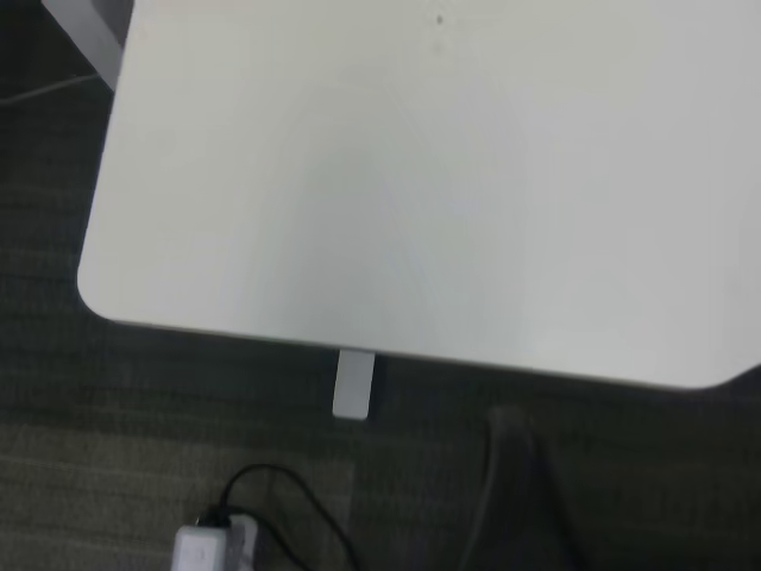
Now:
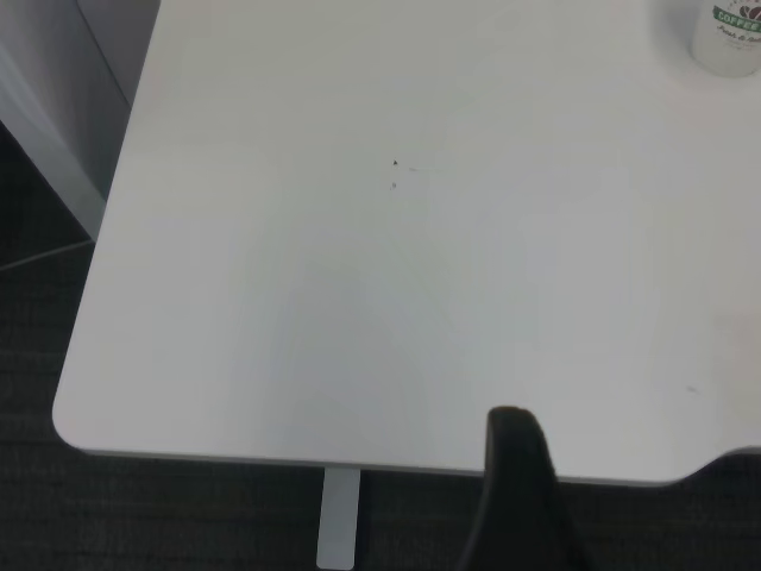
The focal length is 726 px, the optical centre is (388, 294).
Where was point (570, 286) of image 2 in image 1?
[621, 175]
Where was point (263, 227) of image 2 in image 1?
[292, 91]
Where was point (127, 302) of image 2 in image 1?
[149, 168]
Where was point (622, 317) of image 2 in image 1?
[674, 212]
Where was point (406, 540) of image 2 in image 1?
[419, 394]
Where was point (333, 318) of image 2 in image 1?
[365, 198]
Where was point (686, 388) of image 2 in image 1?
[733, 293]
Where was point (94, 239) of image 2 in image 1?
[111, 88]
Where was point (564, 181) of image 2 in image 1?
[627, 54]
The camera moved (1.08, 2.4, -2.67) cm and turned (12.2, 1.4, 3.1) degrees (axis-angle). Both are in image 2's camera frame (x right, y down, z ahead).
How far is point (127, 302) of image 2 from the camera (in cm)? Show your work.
In image 1: (149, 168)
Lens distortion: small
Without the rotation = (149, 168) rotated by (-12.2, -1.4, -3.1) degrees = (130, 337)
Disparity in y = 337 - 302 = 35 px
Pixels from centre = 337 - 294 = 43 px
Depth = (focal length * move down - pixels from centre * move ahead) / disparity = (726 * 2.4 - 43 * (-2.67)) / 35 = (1742.4 - (-114.81)) / 35 = 1857.21 / 35 = 53.1 cm
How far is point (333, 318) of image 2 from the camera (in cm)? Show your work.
In image 1: (365, 198)
Lens distortion: small
Without the rotation = (365, 198) rotated by (-12.2, -1.4, -3.1) degrees = (346, 355)
Disparity in y = 355 - 318 = 37 px
Pixels from centre = 355 - 294 = 61 px
Depth = (focal length * move down - pixels from centre * move ahead) / disparity = (726 * 2.4 - 61 * (-2.67)) / 37 = (1742.4 - (-162.87)) / 37 = 1905.27 / 37 = 51.5 cm
